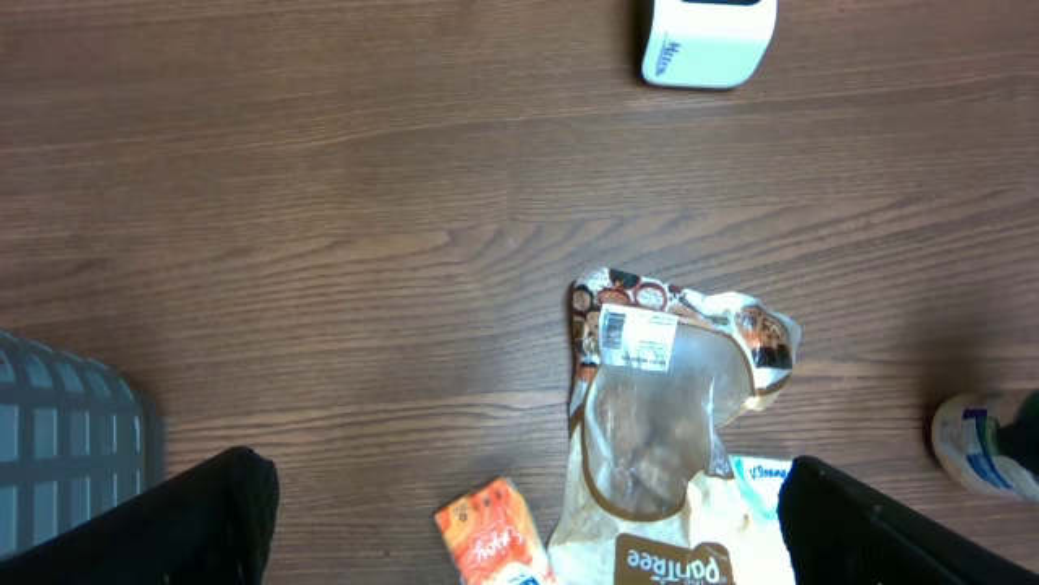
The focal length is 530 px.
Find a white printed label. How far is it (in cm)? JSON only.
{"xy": [637, 330], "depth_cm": 32.5}
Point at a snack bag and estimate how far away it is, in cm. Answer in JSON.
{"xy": [684, 364], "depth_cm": 31.2}
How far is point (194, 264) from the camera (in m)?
0.385
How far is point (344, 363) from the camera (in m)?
0.371
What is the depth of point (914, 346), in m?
0.385
